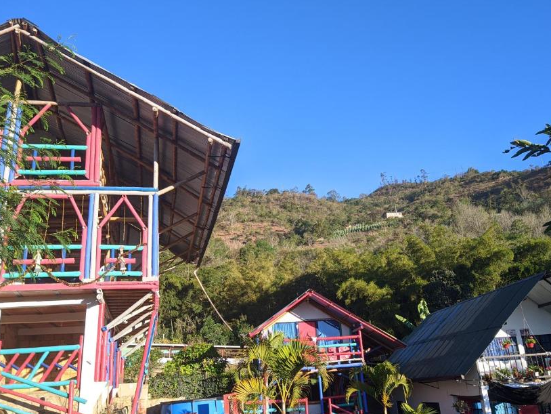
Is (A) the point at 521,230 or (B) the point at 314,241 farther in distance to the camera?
(B) the point at 314,241

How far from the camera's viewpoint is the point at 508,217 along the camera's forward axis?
56940 millimetres

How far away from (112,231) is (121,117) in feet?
19.9

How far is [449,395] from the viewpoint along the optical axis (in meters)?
16.8

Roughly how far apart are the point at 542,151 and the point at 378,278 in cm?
2628

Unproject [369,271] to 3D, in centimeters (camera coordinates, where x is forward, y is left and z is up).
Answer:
(3330, -671, -458)

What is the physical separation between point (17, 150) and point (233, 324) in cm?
2753

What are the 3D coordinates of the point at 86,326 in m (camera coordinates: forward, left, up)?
(11.36, 4.48, -2.83)

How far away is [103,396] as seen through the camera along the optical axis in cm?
1145

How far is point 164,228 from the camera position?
18299 mm

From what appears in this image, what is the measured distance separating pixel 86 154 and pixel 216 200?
12.4ft

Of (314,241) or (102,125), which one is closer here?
(102,125)

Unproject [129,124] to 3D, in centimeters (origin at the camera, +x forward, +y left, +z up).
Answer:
(1407, 425, 241)

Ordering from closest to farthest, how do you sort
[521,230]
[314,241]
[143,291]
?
1. [143,291]
2. [521,230]
3. [314,241]

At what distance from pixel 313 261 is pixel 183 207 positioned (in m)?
26.0

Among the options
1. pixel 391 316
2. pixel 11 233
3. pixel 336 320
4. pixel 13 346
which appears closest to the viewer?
pixel 11 233

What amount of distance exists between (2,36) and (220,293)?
1079 inches

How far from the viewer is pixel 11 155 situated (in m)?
7.41

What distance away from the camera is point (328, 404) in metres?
19.4

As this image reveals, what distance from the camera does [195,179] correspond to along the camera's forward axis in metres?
14.5

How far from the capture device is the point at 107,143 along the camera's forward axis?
1534 centimetres

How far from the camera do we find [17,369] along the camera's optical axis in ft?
38.4

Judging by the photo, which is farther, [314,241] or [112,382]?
[314,241]
